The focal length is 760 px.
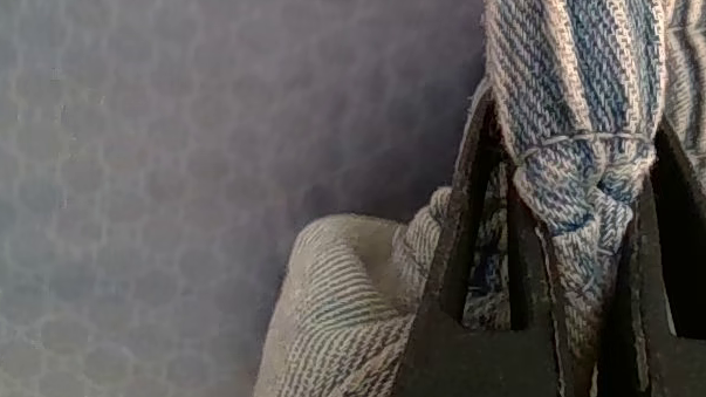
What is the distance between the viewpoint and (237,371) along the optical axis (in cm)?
17.2

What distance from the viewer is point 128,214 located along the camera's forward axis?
0.165 metres

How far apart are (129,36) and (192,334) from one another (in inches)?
2.45

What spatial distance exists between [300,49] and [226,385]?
0.073 metres

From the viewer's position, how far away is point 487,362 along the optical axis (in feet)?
0.260

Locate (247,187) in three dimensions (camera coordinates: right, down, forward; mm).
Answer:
(-21, -3, 166)

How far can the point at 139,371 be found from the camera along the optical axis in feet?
0.560

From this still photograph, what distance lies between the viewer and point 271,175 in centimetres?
16.6

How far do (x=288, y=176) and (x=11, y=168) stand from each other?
52 millimetres

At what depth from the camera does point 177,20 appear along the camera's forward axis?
0.159 m

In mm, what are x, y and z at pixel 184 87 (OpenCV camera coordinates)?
(-33, -23, 162)

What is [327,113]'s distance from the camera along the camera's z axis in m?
0.164

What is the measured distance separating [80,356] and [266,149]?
5.5 centimetres

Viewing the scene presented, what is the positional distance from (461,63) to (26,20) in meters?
0.086

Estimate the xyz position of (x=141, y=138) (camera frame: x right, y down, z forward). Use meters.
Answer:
(-0.041, -0.013, 0.163)

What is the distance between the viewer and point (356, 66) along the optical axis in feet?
0.534

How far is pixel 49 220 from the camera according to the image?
0.165 m
